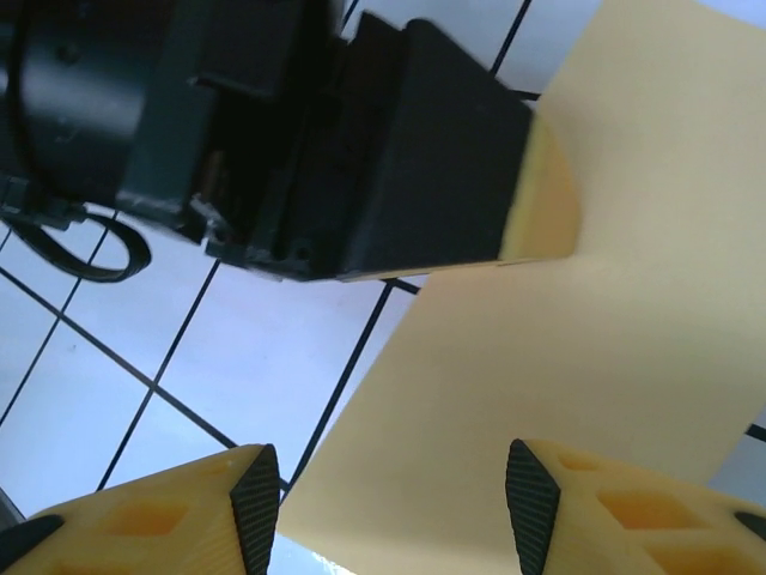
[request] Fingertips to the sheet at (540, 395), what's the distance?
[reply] about 5.2 cm
